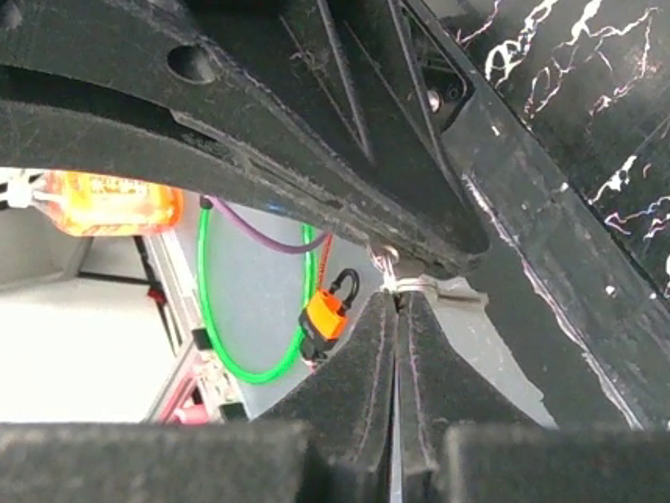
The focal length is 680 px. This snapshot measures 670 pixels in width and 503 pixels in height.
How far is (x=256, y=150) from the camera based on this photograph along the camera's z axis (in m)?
0.143

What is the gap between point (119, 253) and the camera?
293.1 cm

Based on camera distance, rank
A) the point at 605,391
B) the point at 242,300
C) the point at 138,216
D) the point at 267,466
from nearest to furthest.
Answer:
the point at 267,466, the point at 605,391, the point at 242,300, the point at 138,216

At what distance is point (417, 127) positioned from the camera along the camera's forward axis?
16.6 centimetres

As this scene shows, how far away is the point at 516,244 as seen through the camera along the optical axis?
0.489 m

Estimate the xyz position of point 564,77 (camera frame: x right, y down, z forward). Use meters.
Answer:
(0.159, -0.121, 0.449)

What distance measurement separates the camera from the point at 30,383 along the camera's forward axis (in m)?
2.406

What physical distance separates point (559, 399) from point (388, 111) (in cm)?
35.9

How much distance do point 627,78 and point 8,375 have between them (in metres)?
2.396

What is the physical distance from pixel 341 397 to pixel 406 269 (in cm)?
7.6

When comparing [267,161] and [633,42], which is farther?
[633,42]

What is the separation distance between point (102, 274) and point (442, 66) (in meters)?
2.504

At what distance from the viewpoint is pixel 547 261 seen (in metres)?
0.469

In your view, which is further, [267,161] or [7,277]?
[7,277]

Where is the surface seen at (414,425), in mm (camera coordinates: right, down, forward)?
(9, 19, 76)

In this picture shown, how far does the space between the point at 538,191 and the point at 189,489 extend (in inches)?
18.45

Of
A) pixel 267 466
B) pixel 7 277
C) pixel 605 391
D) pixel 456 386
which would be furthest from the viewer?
pixel 7 277

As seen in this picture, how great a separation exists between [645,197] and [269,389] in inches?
19.52

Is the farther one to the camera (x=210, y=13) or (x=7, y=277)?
(x=7, y=277)

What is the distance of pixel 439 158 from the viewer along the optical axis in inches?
6.43

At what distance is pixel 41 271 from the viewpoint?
2.542 metres

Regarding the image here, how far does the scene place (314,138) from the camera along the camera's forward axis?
141mm

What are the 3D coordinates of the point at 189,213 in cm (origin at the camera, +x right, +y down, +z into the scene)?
(-19.0, -5.2, 92.7)
